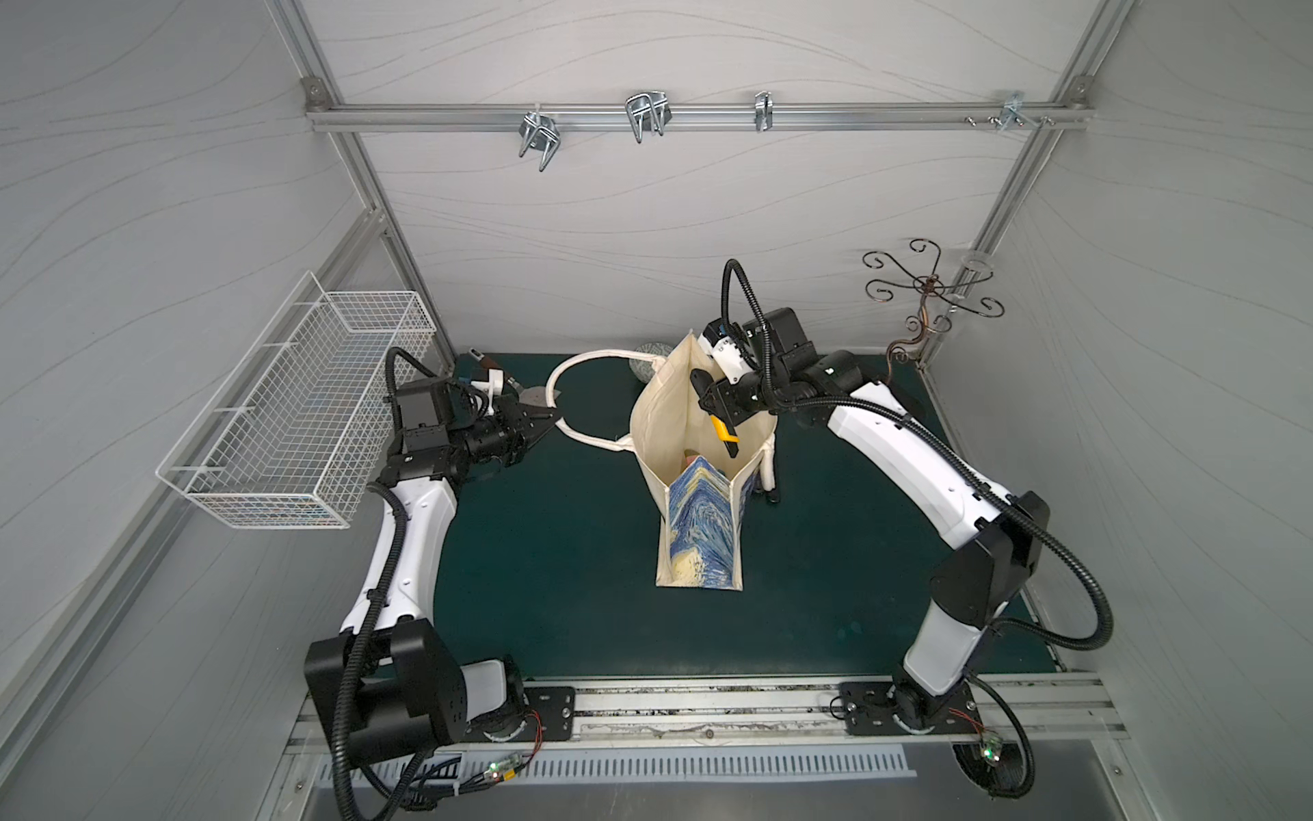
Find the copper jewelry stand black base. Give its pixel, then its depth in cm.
(933, 284), 91.2 cm
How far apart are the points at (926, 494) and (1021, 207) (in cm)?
76.6
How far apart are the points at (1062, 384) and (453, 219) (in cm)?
115.3
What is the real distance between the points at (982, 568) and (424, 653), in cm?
48.4
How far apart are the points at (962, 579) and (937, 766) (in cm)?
43.1
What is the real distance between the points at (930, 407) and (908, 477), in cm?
74.0
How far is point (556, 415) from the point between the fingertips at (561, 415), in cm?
1.2
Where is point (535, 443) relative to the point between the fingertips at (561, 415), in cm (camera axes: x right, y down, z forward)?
-2.9, 4.0, -4.1
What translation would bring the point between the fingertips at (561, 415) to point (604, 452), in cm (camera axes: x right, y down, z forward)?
7.1, 5.3, -4.2
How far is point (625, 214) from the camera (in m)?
0.961
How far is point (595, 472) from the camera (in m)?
0.736
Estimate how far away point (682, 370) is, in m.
0.855
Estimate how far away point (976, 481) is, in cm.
47.9
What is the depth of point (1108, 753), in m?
0.724
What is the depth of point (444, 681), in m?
0.424
